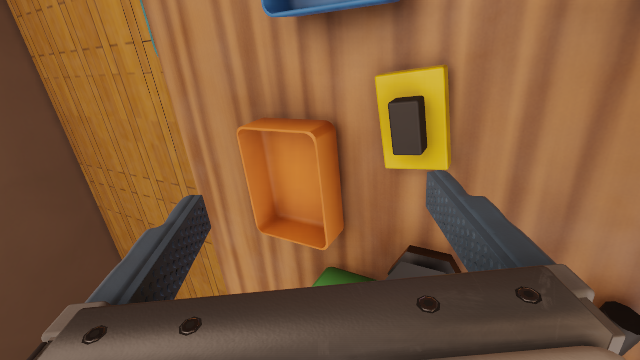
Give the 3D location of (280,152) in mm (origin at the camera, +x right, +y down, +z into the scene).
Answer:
(-41, -29, 335)

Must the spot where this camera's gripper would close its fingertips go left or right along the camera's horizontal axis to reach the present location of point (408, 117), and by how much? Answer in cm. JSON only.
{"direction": "right", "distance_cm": 6.4}

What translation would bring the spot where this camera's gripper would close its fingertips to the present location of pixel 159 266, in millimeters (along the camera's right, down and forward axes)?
(-55, 21, -49)

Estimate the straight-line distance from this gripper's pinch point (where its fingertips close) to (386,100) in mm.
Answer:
118

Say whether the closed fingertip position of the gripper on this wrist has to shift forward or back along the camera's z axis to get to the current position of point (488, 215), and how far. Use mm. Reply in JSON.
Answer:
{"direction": "back", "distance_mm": 47}

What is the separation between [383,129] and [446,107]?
0.161 ft

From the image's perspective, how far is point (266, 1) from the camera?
23.8cm

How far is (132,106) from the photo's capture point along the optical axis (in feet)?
4.92

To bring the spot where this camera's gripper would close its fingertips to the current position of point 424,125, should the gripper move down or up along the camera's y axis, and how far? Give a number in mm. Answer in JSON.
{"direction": "up", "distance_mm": 49}

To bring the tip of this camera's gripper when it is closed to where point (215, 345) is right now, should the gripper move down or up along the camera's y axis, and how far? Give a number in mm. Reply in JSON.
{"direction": "down", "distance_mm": 22}

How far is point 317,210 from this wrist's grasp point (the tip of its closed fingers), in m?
0.18

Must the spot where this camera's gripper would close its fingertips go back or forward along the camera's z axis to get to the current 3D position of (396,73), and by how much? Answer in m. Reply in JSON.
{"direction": "forward", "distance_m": 0.069}

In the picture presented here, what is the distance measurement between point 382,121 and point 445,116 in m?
0.05

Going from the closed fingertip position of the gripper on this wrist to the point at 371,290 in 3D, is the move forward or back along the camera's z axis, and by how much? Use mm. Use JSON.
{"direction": "back", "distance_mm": 91}

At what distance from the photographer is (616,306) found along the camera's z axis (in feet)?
0.74

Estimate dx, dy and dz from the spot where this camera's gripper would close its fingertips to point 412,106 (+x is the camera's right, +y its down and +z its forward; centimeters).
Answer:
(6.5, -6.0, 5.6)

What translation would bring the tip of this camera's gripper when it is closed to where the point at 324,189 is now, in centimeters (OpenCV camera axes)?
(0.6, -0.2, 12.1)

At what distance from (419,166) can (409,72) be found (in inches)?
2.80

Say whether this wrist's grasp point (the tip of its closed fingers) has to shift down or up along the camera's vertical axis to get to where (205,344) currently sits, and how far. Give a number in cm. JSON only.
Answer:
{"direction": "down", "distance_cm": 2.2}

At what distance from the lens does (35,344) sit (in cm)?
199.8
